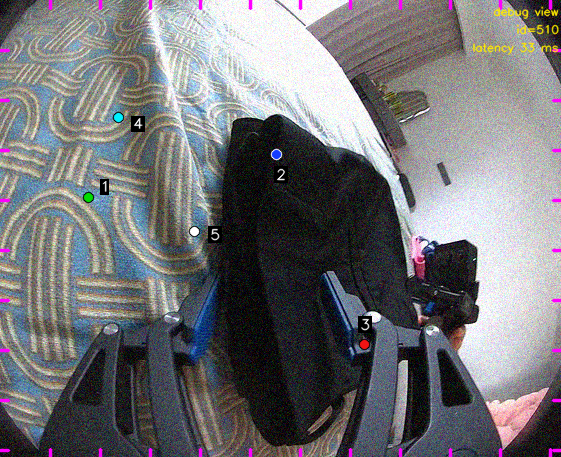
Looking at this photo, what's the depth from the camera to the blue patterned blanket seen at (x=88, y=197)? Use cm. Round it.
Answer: 7
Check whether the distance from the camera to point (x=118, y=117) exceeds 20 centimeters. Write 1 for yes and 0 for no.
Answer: 0
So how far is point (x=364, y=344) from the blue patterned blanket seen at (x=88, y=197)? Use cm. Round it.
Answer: 13
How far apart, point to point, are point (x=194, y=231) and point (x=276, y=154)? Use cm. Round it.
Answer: 6
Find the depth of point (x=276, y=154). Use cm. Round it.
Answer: 12
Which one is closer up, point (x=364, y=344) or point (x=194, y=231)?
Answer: point (x=364, y=344)
